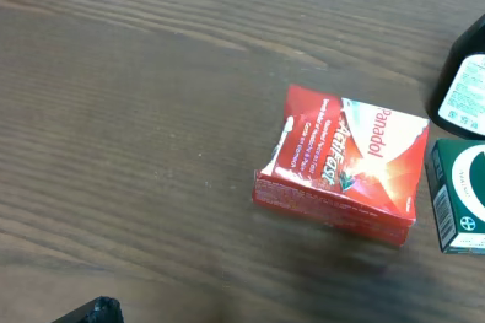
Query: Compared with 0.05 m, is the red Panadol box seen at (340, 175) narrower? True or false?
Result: false
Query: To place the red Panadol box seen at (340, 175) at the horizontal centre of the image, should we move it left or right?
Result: left
